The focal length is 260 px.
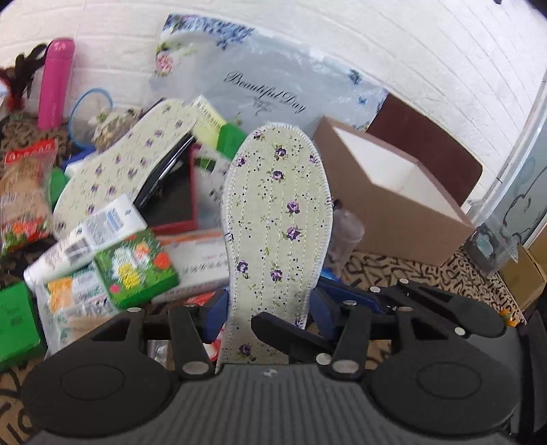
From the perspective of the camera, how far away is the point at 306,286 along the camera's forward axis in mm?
139

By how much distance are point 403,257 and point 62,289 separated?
0.47 meters

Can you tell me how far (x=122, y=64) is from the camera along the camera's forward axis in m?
0.36

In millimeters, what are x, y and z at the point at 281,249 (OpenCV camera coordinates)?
(6, 9, 136)

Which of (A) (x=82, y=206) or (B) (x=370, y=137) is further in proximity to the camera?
(B) (x=370, y=137)

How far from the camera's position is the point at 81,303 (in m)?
0.15

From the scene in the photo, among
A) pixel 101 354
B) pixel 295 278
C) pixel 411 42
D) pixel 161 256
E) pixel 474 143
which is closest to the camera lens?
pixel 101 354

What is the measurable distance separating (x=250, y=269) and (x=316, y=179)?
59 mm

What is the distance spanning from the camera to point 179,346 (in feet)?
0.23

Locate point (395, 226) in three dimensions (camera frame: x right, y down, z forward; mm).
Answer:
(185, -9, 347)

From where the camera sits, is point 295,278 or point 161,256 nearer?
point 295,278

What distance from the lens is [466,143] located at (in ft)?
1.90

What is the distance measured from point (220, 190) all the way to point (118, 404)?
262 mm

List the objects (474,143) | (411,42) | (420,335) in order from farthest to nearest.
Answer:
1. (474,143)
2. (411,42)
3. (420,335)

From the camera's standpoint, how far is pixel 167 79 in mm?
395

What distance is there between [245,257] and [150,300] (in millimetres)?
123

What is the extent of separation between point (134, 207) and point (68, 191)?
0.256 feet

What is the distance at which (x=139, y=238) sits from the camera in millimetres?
211

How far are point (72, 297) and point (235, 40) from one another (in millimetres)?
455

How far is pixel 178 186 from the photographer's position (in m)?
0.26

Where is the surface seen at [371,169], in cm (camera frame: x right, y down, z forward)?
(24.1, -15.2, 56.9)

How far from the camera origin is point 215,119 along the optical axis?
1.134 feet

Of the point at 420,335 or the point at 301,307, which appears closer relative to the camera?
the point at 420,335
